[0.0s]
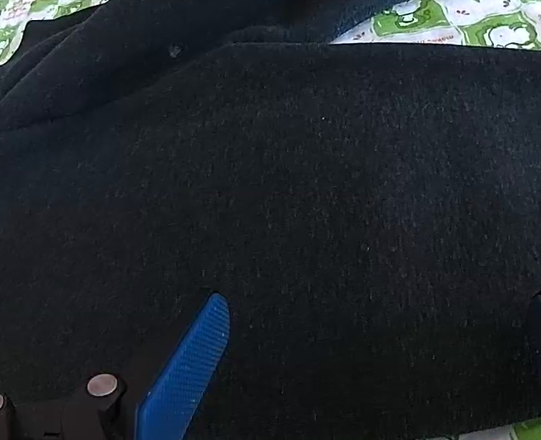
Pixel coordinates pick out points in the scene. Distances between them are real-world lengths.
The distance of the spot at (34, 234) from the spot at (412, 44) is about 196 mm.
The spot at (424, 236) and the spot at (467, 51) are 87 mm apart.
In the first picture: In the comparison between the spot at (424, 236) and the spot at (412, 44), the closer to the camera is the spot at (424, 236).
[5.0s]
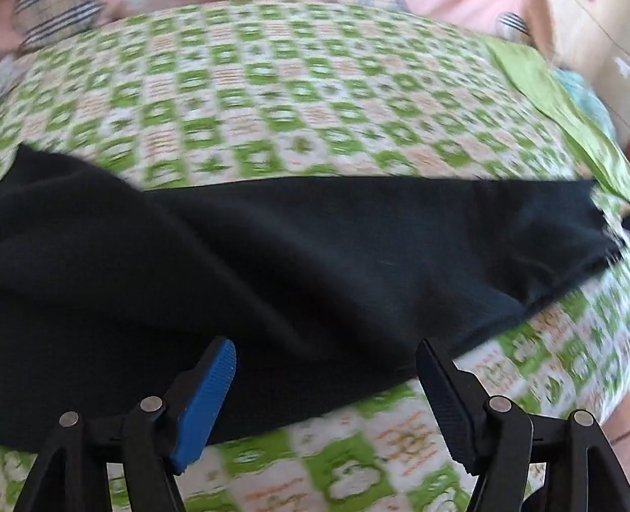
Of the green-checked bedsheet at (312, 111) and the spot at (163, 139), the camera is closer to the spot at (163, 139).
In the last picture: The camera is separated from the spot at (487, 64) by 477 mm.
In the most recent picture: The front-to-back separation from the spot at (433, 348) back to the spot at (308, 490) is 43 mm.
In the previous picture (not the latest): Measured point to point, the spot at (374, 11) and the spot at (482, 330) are 170 mm apart.
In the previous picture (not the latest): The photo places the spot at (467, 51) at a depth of 164 mm.
